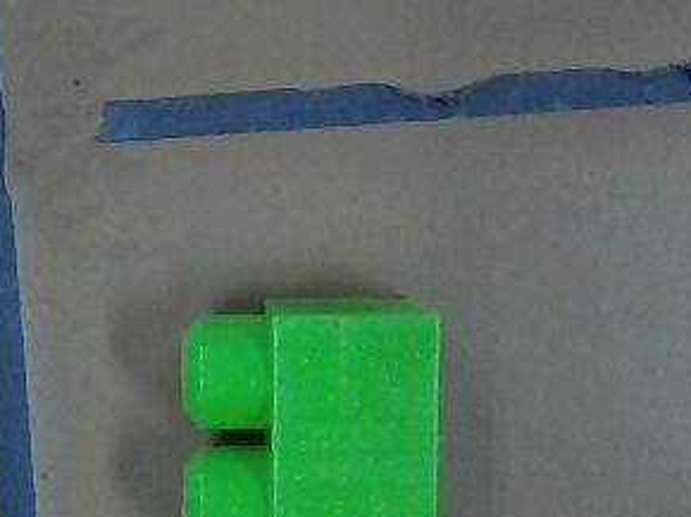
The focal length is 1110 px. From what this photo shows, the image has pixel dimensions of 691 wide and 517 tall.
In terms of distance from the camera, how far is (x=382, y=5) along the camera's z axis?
0.894 ft

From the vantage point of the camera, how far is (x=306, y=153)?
0.897 ft

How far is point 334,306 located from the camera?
261 mm

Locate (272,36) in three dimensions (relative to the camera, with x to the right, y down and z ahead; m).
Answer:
(-0.018, -0.054, 0.269)

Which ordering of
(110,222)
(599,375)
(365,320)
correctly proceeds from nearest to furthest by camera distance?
1. (365,320)
2. (110,222)
3. (599,375)

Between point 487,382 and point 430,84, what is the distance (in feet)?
0.25

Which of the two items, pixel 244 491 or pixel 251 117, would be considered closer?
pixel 244 491

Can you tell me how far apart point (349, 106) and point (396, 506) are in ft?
0.32

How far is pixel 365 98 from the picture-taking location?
0.27 m

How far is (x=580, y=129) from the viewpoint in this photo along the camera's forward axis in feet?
0.93

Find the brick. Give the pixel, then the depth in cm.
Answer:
(318, 444), 24.7 cm

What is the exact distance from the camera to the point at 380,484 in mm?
249

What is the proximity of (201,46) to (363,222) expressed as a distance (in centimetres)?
5.9

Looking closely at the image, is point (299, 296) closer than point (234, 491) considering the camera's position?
No

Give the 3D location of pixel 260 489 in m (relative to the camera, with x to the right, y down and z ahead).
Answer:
(-0.019, 0.052, 0.251)

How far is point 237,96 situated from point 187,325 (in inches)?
2.28

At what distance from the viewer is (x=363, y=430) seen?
24.8cm

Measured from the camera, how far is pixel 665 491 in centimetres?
29.5
